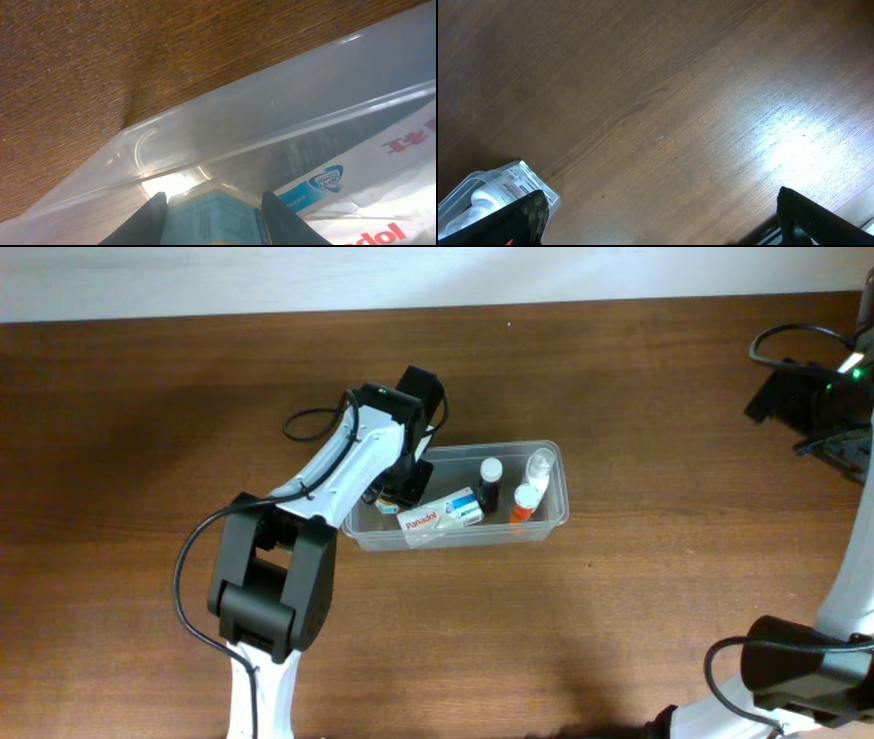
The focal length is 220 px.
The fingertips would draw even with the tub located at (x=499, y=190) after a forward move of 16 cm.
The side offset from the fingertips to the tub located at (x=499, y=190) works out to 22 cm to the left.
